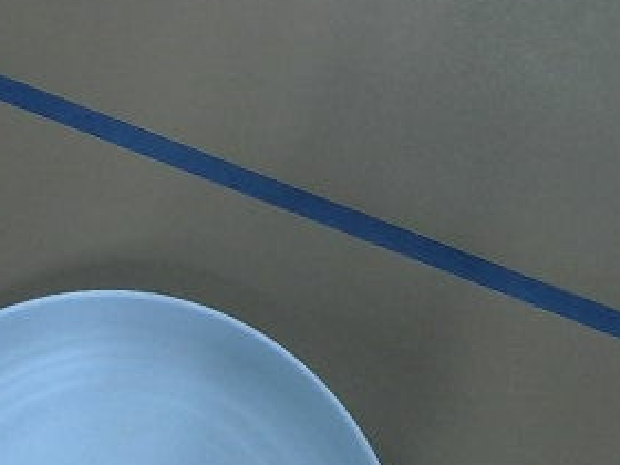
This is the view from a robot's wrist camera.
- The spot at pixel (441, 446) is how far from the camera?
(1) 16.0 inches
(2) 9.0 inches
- 1
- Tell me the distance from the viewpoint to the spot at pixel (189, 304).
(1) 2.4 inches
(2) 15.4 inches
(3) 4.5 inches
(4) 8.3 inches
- 2
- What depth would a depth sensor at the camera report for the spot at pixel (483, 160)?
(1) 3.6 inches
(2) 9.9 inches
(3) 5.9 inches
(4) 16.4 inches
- 4
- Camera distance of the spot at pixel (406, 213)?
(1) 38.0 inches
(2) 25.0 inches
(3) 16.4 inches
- 3
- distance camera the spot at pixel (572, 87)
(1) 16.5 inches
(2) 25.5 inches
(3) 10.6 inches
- 1
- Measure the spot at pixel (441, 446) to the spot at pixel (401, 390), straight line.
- 1.0 inches.
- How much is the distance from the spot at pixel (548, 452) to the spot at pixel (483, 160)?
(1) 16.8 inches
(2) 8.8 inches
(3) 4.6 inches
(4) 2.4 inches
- 3
